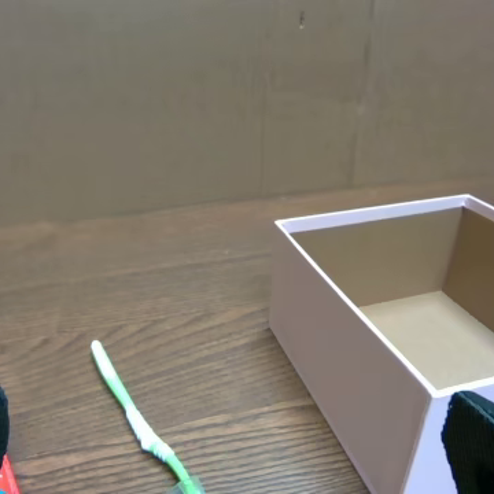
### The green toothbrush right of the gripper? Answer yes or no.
No

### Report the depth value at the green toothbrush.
276 mm

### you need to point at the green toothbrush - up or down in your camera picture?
Down

